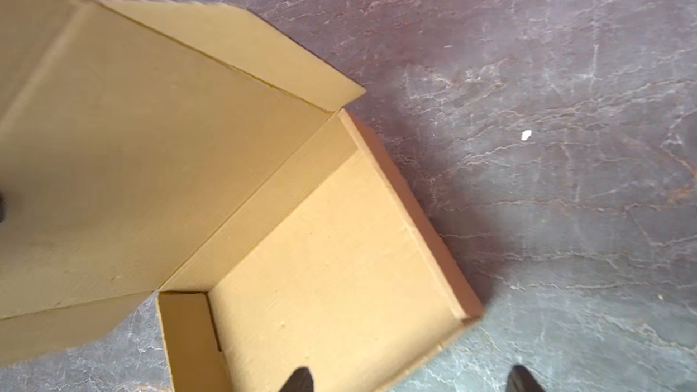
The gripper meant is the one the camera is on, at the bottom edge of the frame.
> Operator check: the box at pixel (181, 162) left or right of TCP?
Left.
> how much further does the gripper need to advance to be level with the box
115 millimeters.
